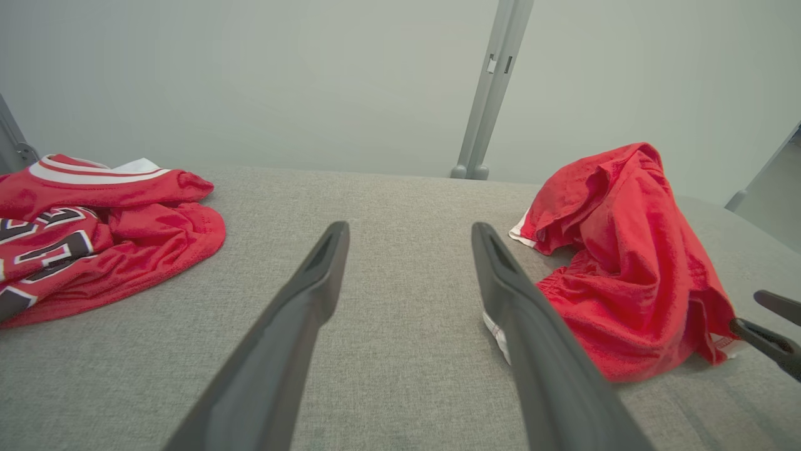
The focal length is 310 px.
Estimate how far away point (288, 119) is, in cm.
62.8
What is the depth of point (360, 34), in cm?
55.1
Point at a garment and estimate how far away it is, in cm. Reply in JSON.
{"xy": [626, 269], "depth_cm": 20.4}
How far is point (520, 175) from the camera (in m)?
0.792
